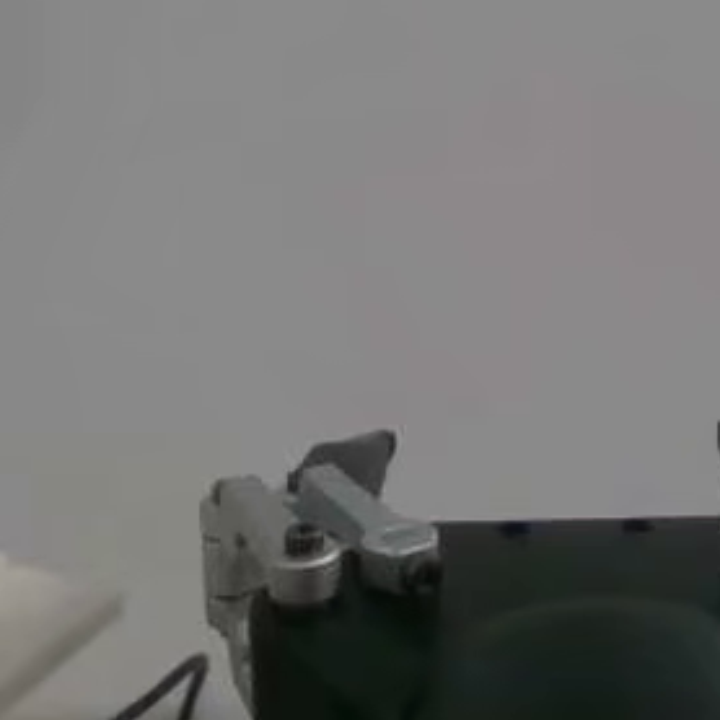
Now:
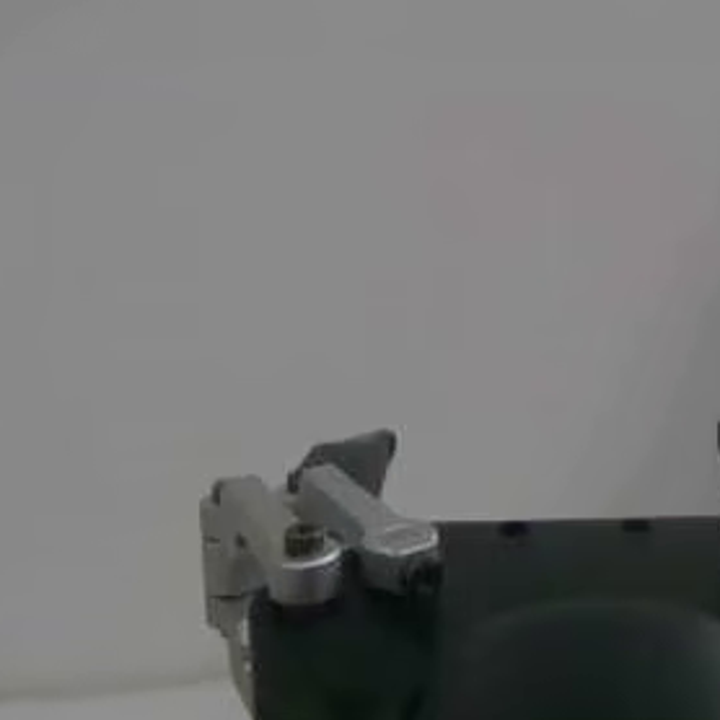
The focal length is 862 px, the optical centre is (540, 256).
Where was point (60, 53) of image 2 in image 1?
[319, 152]
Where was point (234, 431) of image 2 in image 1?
[454, 487]
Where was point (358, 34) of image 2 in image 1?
[564, 127]
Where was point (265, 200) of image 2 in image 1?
[483, 277]
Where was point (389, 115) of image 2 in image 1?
[592, 198]
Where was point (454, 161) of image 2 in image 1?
[650, 240]
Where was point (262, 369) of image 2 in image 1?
[479, 430]
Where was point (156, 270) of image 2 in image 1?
[391, 340]
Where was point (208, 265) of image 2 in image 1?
[434, 335]
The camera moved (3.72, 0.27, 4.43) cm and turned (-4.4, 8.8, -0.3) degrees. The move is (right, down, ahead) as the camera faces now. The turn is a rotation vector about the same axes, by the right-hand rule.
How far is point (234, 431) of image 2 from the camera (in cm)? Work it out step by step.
Same point in image 1: (454, 487)
Lens distortion: small
Without the rotation = (454, 487) rotated by (4.4, -8.8, 0.3) degrees = (319, 422)
Disparity in x = 319 - 234 = 85 px
Pixels from centre = 319 - 540 = -221 px
Depth = (focal length * move right - pixels from centre * move ahead) / disparity = (862 * 3.72 - (-221) * 4.43) / 85 = (3206.64 - (-979.03)) / 85 = 4185.67 / 85 = 49.2 cm
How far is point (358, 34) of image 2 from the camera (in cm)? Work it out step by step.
Same point in image 1: (564, 127)
Lens distortion: small
Without the rotation = (564, 127) rotated by (4.4, -8.8, 0.3) degrees = (431, 57)
Disparity in x = 431 - 358 = 73 px
Pixels from centre = 431 - 540 = -109 px
Depth = (focal length * move right - pixels from centre * move ahead) / disparity = (862 * 3.72 - (-109) * 4.43) / 73 = (3206.64 - (-482.87)) / 73 = 3689.51 / 73 = 50.5 cm
